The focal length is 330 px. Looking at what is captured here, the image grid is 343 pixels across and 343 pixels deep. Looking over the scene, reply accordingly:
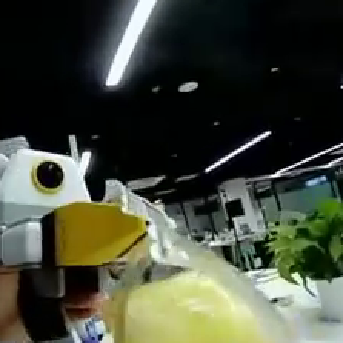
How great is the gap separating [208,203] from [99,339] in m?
4.69

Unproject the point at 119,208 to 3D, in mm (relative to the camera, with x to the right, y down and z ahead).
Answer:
(-19, 13, 118)

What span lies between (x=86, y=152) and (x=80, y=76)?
69.35 inches

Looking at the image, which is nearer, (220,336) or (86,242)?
(220,336)

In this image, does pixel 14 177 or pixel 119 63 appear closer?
pixel 14 177

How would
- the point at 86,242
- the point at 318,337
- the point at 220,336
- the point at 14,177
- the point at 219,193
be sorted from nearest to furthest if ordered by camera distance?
the point at 220,336
the point at 86,242
the point at 14,177
the point at 318,337
the point at 219,193

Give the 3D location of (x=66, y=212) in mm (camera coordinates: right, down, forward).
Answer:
(-45, 17, 133)

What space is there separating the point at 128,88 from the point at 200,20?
1.13m

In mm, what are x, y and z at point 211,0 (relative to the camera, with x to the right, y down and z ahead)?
(286, -1334, 2255)

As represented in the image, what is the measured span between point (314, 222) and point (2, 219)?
2.283ft

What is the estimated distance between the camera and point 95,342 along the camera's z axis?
95.7 centimetres

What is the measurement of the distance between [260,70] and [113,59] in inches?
66.30

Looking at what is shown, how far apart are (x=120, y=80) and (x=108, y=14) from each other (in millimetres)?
818

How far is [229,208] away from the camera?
18.473 ft

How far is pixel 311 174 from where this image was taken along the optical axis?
520.0 centimetres

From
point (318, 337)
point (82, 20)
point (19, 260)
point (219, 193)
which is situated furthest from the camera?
point (219, 193)

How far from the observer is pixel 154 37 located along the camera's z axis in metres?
2.60

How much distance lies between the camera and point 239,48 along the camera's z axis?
293.3cm

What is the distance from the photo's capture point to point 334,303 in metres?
0.68

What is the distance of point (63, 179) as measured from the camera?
0.758 feet

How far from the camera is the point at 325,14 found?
249.1 centimetres

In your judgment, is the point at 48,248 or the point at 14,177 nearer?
the point at 48,248

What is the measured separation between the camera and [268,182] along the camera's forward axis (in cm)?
540.7
